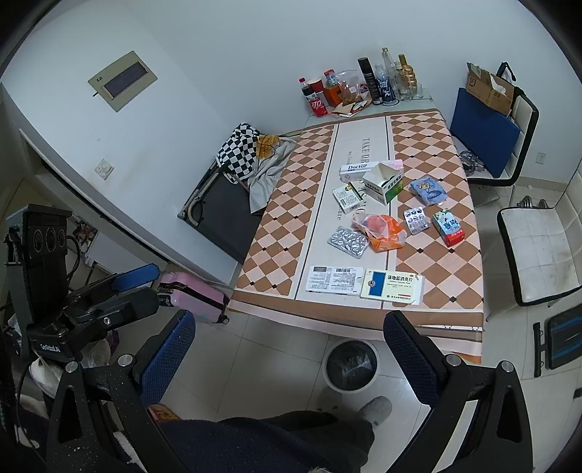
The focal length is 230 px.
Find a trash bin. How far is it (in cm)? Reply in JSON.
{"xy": [351, 365], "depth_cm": 96.6}
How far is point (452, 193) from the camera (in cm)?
52.6
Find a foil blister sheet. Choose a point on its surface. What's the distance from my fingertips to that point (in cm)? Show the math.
Where the fingertips would meet: at (292, 309), depth ≈ 12.9 cm
Foil blister sheet: at (348, 242), depth ≈ 61.9 cm
Forward = object depth - fingertip depth = 61.9 - 12.9 = 49.0 cm
Right of the fingertips ≈ 16.1 cm
Down from the fingertips ≈ -5.3 cm
Total distance = √(forward² + right² + down²) = √(49.0² + 16.1² + (-5.3)²) = 51.8 cm
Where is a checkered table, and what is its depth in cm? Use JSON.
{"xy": [287, 222], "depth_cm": 77.0}
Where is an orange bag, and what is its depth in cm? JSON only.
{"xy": [385, 232], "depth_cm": 56.4}
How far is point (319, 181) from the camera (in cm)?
80.6
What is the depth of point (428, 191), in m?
0.529
